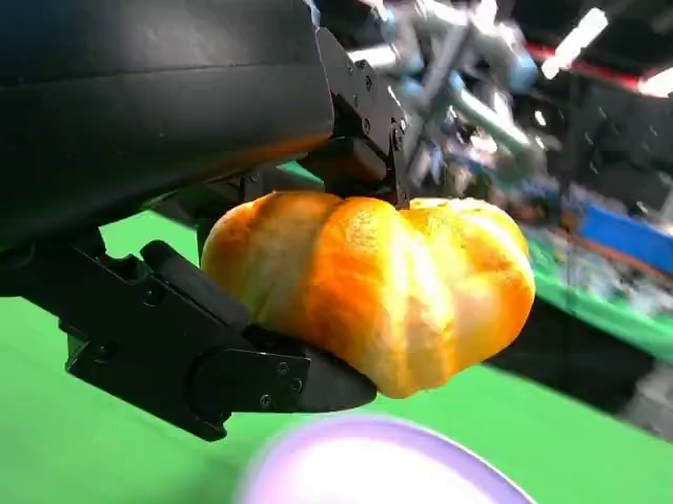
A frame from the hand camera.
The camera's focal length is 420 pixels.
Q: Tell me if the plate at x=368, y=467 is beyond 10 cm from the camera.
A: Yep
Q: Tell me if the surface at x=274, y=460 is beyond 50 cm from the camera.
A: Nope
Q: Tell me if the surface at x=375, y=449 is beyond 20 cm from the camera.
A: Yep
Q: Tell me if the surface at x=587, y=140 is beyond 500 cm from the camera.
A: Nope
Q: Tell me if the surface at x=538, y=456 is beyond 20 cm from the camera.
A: Yep
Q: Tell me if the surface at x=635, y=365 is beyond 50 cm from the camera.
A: Yep
